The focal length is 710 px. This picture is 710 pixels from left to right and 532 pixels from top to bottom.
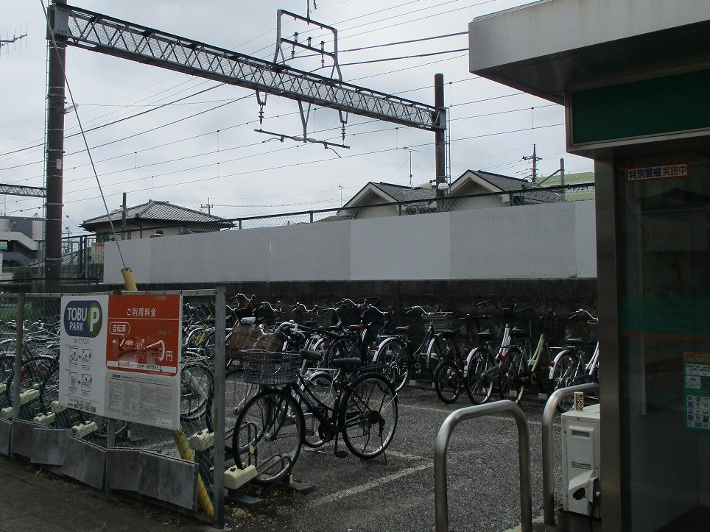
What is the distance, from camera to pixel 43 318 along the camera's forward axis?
6.64 meters

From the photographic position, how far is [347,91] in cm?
1717

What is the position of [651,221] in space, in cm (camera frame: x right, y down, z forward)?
(162, -25, 397)

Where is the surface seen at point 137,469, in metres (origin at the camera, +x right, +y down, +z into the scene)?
(-1.61, 1.50, 5.26)

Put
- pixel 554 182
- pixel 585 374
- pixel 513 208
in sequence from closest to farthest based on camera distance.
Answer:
pixel 585 374 < pixel 513 208 < pixel 554 182

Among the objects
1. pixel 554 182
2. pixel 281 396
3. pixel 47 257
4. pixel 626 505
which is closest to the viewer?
pixel 626 505

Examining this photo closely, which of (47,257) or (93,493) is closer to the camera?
(93,493)

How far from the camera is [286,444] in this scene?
5638 millimetres

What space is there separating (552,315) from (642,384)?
6799 mm

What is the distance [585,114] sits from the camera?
3866 millimetres

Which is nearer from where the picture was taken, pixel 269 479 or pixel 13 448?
pixel 269 479

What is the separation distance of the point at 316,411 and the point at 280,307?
30.1 ft

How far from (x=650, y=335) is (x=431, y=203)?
11269 millimetres

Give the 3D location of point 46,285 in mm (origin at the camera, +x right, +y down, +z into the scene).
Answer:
(-6997, 452, 15872)

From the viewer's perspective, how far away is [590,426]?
4.40 m

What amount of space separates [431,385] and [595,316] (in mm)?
2618

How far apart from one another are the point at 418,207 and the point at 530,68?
471 inches

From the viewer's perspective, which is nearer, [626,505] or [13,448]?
[626,505]

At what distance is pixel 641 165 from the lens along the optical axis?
3.95 m

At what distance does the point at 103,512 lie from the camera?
17.0 feet

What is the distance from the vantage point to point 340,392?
6230mm

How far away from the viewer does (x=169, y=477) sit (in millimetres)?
5038

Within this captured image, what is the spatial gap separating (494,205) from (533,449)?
7.42 m
